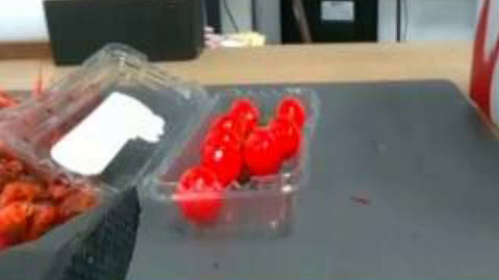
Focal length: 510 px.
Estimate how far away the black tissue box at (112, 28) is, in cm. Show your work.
Actual size ≈ 23.6 cm
Edges: (48, 31), (203, 26)
Size in pixels = √((203 - 48)² + (31 - 26)²) = 155 px
Depth = focal length · actual size / size in pixels = 510 · 23.6 / 155 = 77.7 cm
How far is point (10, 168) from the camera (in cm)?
35.4
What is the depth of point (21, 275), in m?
0.09
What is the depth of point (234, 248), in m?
0.32
